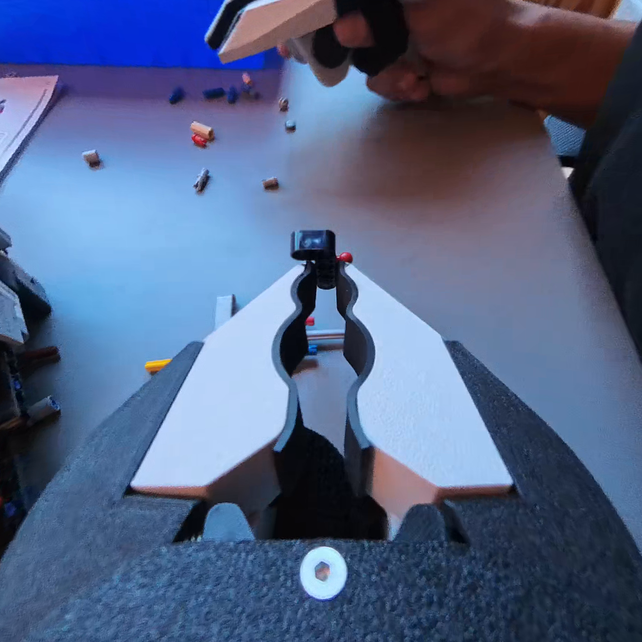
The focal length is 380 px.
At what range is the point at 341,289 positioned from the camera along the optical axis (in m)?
0.124

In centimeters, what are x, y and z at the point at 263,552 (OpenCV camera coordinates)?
(-0.8, 3.1, 5.3)

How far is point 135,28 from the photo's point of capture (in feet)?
0.945

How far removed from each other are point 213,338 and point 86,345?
0.125 m

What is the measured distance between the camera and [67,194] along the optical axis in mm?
240

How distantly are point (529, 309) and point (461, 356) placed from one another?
13.2cm

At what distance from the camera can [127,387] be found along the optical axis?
0.584 ft

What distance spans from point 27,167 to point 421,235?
0.260 meters

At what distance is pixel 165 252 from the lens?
0.217m

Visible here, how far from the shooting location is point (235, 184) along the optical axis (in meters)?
0.245

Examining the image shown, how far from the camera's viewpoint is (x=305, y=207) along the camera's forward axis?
235 mm

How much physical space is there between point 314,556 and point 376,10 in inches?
9.66

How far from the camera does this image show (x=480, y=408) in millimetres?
78

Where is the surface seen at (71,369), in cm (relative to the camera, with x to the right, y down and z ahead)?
(-11.6, 2.2, 18.2)

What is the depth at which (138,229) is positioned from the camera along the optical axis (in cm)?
22.6

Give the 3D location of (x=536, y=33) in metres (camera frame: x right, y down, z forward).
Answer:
(0.143, -0.190, 0.241)

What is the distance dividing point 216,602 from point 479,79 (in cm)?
32.4

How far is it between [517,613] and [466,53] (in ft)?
0.974
